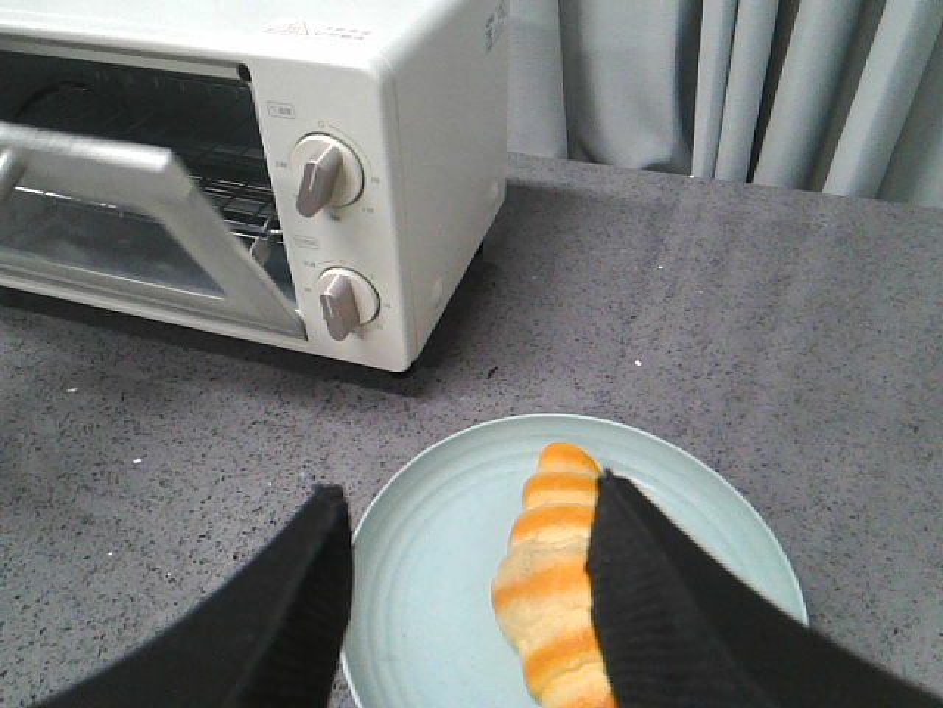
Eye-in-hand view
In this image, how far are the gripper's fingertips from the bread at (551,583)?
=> approx. 0.197 metres
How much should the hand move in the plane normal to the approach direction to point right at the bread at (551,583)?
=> right: 0.032 metres / down: 0.129 metres
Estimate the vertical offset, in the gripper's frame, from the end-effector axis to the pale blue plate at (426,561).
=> down: 0.150 metres
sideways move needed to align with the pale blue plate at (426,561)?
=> left: 0.022 metres
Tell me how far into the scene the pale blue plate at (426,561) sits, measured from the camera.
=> approx. 0.346 metres
